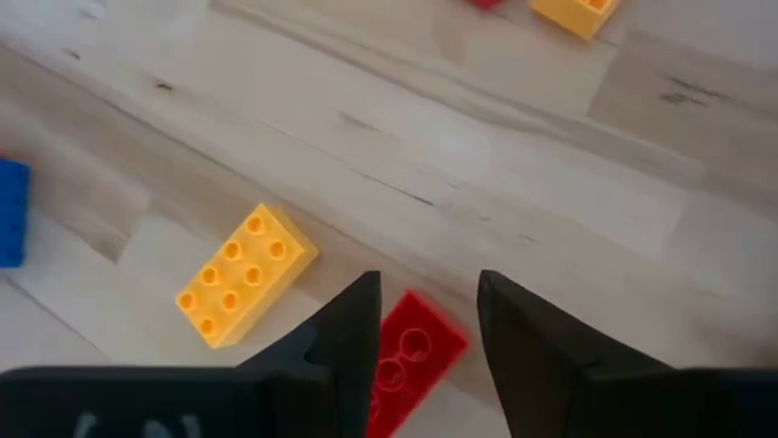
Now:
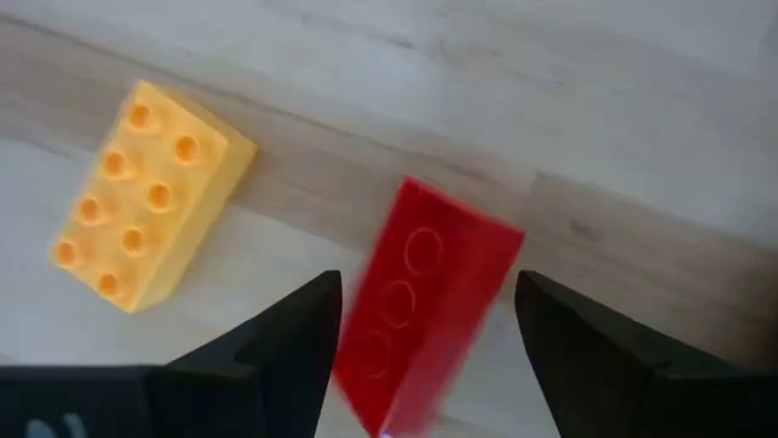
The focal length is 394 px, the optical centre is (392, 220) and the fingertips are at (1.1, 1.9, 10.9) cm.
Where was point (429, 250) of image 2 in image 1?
[418, 343]
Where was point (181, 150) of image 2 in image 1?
[273, 249]
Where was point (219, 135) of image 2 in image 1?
[298, 245]
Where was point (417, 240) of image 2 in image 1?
[409, 336]
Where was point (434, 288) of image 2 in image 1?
[417, 372]
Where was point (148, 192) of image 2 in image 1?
[247, 272]
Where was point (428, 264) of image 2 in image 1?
[416, 353]
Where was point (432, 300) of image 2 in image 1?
[415, 379]
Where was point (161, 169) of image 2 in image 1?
[258, 259]
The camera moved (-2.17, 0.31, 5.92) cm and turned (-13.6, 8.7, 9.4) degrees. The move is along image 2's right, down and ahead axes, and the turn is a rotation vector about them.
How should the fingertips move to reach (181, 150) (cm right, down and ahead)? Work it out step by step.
In image 1: (273, 249)
Lens distortion: small
With the camera's turn undone = (273, 249) rotated by (13.6, -8.7, -9.4) degrees = (202, 180)
Disparity in y = 180 - 150 = 30 px
Pixels from centre = 180 - 220 = -40 px
Depth = (focal length * move down - pixels from centre * move ahead) / disparity = (394 * 0.31 - (-40) * 5.92) / 30 = (122.14 - (-236.8)) / 30 = 358.94 / 30 = 12.0 cm
Right of the camera = (x - centre x) * depth / focal length = (181 - 392) * 12.0 / 394 = -6.4 cm
Down from the camera = (y - centre y) * depth / focal length = (150 - 220) * 12.0 / 394 = -2.1 cm
Offset = (right, down, depth) - fingertips = (-6.4, -2.1, 12.0) - (1.1, 1.9, 10.9) = (-7.5, -4.0, 1.1) cm
Between the fingers? no
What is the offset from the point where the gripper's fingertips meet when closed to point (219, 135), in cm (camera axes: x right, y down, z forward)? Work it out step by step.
In image 1: (298, 245)
Lens distortion: small
With the camera's turn undone = (298, 245) rotated by (13.6, -8.7, -9.4) degrees = (229, 171)
Disparity in y = 171 - 135 = 36 px
Pixels from centre = 171 - 220 = -49 px
Depth = (focal length * move down - pixels from centre * move ahead) / disparity = (394 * 0.31 - (-49) * 5.92) / 36 = (122.14 - (-290.08)) / 36 = 412.22 / 36 = 11.5 cm
Right of the camera = (x - centre x) * depth / focal length = (219 - 392) * 11.5 / 394 = -5.0 cm
Down from the camera = (y - centre y) * depth / focal length = (135 - 220) * 11.5 / 394 = -2.5 cm
Offset = (right, down, depth) - fingertips = (-5.0, -2.5, 11.5) - (1.1, 1.9, 10.9) = (-6.1, -4.4, 0.6) cm
Between the fingers? no
